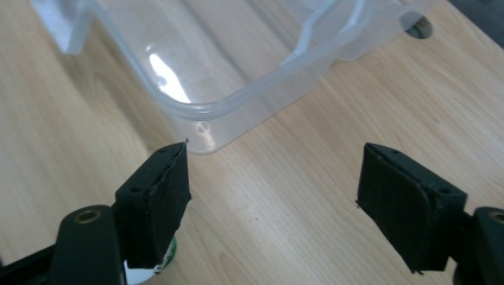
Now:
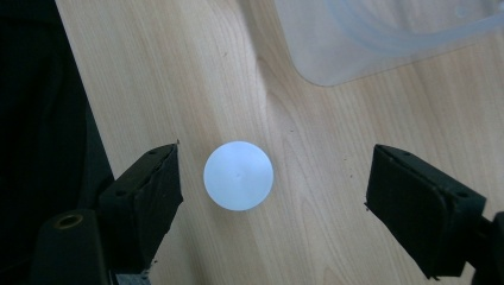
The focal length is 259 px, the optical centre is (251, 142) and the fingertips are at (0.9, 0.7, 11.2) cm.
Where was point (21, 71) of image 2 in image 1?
out of view
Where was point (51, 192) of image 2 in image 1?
out of view
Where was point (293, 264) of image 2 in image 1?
out of view
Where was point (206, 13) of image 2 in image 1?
[96, 127]
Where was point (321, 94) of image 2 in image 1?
[209, 160]
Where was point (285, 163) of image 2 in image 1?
[196, 228]
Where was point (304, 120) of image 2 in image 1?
[201, 185]
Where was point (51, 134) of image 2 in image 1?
out of view
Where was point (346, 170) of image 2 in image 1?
[250, 215]
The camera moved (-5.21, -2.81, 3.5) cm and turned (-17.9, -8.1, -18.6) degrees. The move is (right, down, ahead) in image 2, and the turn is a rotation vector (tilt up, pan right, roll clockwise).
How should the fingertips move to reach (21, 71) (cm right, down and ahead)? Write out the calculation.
Same point in image 1: out of view, so can't triangulate
Depth ~ 23.1 cm
Right of the camera ~ -20.7 cm
Down from the camera ~ -6.3 cm
Offset = (right, down, depth) - fingertips = (-20.7, -6.3, 23.1) - (0.9, 0.7, 11.2) = (-21.6, -7.0, 11.9) cm
Between the fingers? no
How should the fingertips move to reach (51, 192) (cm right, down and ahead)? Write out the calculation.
Same point in image 1: out of view, so can't triangulate
Depth ~ 26.0 cm
Right of the camera ~ -20.3 cm
Down from the camera ~ 5.2 cm
Offset = (right, down, depth) - fingertips = (-20.3, 5.2, 26.0) - (0.9, 0.7, 11.2) = (-21.2, 4.5, 14.8) cm
Between the fingers? no
